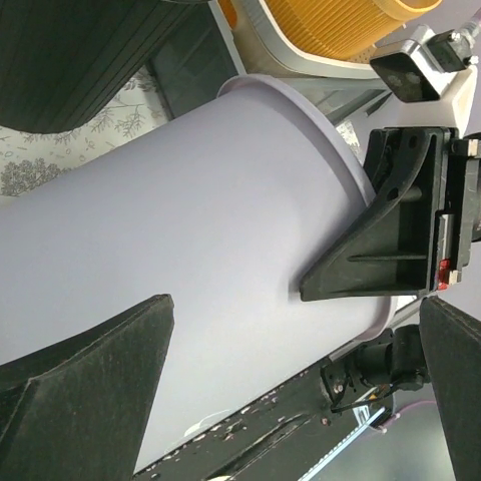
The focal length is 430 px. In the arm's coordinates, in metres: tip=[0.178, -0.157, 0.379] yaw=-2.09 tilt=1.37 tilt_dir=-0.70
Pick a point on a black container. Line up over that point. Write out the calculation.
Black container: pixel (33, 60)
Going straight down, the gripper lands at: (36, 387)
Error right in the picture ≈ -0.090 m
Error up in the picture ≈ 0.241 m
Picture right, in the arm's axes = (cos(yaw), sin(yaw)) = (cos(-2.09), sin(-2.09)) = (-0.496, -0.868)
Picture up, in the arm's axes = (-sin(yaw), cos(yaw)) = (0.868, -0.496)
Move = error right × picture right + error up × picture up = -0.090 × (-0.496, -0.868) + 0.241 × (0.868, -0.496) = (0.254, -0.041) m
Target = tip + move = (0.178, -0.157) + (0.254, -0.041) = (0.432, -0.198) m
Distance to move = √(0.254² + (-0.041)²) = 0.257 m
Lined up before the move (within 0.02 m)? 0.257 ≥ 0.02, so no
